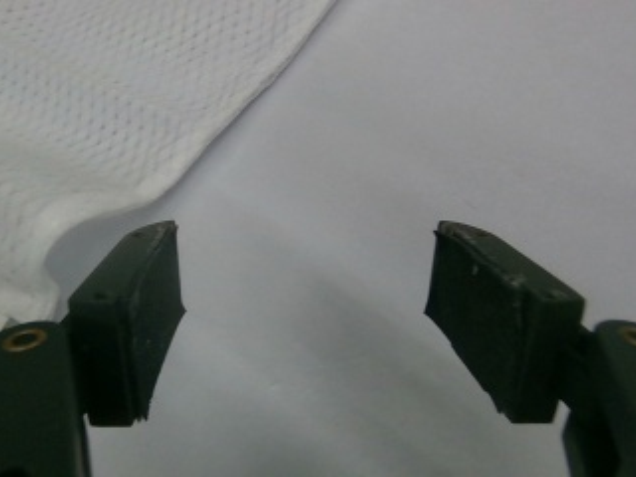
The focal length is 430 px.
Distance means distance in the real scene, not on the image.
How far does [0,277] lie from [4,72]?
4.16 inches

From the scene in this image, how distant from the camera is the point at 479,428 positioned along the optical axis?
0.423ft

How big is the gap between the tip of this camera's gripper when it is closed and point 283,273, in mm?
39

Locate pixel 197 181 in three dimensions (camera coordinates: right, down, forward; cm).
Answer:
(-4.7, -2.2, 16.4)

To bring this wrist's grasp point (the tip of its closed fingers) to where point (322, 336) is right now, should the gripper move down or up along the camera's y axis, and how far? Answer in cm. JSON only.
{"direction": "down", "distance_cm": 2.5}

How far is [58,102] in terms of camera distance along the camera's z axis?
17.7 cm

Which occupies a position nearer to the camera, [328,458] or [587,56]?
[328,458]

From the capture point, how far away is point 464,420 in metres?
0.13

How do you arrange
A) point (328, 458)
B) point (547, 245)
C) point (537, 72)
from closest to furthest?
point (328, 458)
point (547, 245)
point (537, 72)

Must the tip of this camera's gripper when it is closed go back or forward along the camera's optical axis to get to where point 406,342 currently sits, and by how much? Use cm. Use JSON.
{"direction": "forward", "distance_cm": 2.7}

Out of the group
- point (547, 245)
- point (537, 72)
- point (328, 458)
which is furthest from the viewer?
point (537, 72)

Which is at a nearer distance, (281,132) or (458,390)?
(458,390)

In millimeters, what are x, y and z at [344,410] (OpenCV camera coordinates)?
(8, 52, 131)

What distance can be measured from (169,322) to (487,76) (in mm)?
163

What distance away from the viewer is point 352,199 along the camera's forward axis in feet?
0.53

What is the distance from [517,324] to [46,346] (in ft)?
0.24

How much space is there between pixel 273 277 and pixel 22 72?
15.2 centimetres

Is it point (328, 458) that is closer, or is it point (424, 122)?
point (328, 458)

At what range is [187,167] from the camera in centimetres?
16.2

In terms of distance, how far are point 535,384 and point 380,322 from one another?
0.243 ft

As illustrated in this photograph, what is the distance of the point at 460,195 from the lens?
16.2 centimetres

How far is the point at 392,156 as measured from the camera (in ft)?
0.56

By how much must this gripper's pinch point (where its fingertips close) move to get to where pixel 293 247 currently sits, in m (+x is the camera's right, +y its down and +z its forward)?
(-0.008, -0.003, 0.041)

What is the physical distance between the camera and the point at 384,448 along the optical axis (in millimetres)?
126

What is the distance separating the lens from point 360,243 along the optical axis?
15.3 centimetres

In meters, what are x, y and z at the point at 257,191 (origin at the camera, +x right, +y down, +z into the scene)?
(-0.023, -0.018, 0.162)

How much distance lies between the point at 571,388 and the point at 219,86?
0.543 ft
